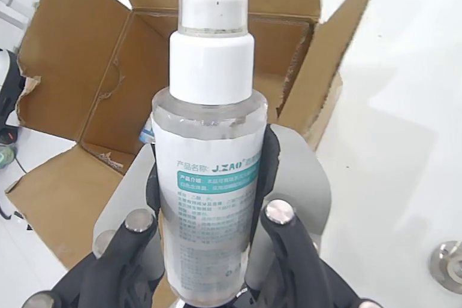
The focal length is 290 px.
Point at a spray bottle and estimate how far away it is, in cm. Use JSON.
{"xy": [211, 118], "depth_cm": 8.7}
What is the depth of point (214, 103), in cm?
9.0
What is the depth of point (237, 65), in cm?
8.7
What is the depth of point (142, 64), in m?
0.492
